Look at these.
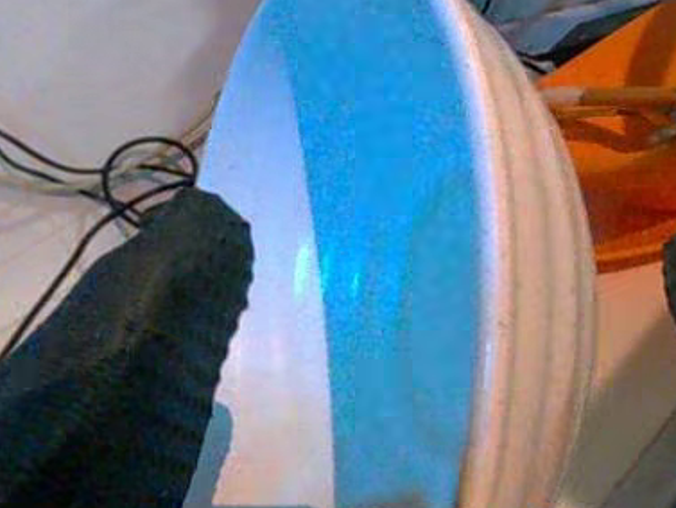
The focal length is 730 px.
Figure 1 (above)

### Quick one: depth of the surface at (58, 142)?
717 mm

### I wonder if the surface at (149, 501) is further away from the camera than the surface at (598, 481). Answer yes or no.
no

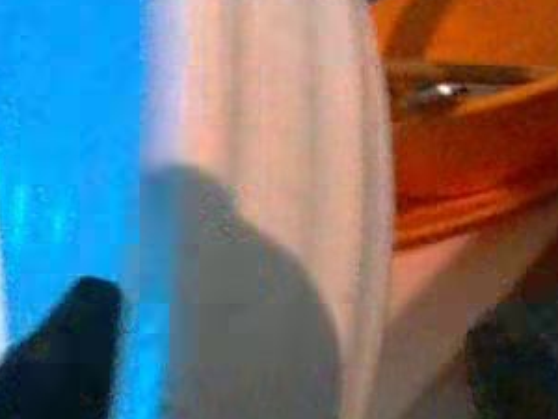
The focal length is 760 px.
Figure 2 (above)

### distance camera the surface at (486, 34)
373 mm

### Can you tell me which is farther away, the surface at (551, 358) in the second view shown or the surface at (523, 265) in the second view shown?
the surface at (523, 265) in the second view shown

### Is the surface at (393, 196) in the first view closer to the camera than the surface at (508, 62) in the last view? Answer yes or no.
yes

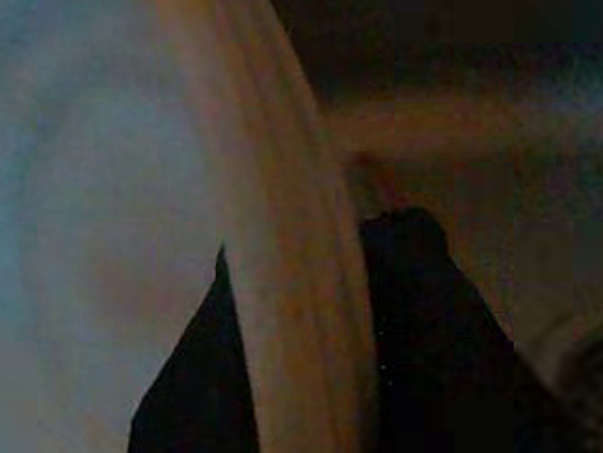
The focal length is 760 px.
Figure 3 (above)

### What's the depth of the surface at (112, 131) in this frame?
119 mm

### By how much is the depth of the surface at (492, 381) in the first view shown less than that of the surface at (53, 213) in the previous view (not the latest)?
82 mm

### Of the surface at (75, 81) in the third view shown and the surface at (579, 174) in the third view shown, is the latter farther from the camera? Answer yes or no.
yes

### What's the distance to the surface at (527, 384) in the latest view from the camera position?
64 mm

